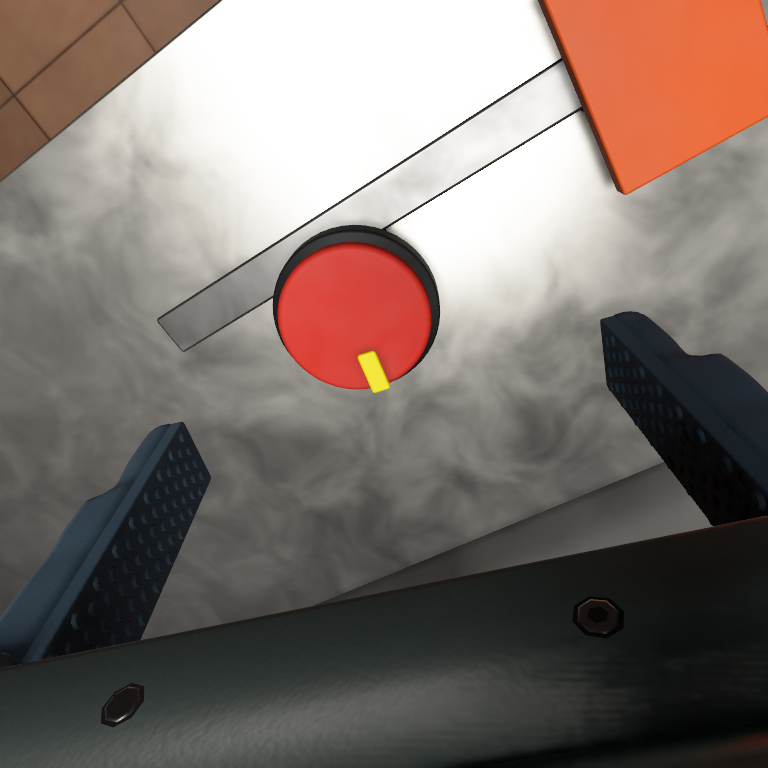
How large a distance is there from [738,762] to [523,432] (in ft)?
1.332

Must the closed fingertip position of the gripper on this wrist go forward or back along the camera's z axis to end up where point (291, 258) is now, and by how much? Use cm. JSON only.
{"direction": "forward", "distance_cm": 21.2}

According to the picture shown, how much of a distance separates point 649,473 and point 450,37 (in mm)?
337

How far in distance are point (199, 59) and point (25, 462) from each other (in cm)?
34.9

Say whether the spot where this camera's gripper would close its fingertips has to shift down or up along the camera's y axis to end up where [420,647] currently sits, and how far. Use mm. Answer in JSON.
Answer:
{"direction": "down", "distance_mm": 21}

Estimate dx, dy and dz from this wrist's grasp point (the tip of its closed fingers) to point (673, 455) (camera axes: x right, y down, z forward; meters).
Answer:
(0.055, 0.009, -0.040)

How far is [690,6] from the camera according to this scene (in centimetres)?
28.3

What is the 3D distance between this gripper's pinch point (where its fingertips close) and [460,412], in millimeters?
287

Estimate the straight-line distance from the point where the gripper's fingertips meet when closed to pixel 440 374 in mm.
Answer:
270

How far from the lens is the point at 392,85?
1.092 ft

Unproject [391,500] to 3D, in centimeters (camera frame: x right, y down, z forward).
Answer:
(0.6, 9.7, 47.6)

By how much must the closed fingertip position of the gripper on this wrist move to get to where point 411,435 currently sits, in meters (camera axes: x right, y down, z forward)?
(0.019, 0.035, 0.293)

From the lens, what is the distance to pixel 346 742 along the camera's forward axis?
5.1 centimetres

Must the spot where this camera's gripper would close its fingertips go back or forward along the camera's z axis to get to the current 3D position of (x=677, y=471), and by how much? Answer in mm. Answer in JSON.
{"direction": "back", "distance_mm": 42}

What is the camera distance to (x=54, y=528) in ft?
1.672

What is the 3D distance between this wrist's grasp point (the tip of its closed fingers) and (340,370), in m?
0.233

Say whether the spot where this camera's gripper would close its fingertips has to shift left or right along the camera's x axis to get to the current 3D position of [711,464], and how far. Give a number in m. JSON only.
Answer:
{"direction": "right", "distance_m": 0.052}

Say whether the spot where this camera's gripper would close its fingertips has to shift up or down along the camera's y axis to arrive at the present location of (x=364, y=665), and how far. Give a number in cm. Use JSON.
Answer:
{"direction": "down", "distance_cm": 2.3}

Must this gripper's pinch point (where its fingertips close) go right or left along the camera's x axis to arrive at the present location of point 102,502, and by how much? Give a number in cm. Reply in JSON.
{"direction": "left", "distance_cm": 6.4}

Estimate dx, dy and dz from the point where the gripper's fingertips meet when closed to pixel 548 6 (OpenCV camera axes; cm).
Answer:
(8.0, -19.4, 13.3)
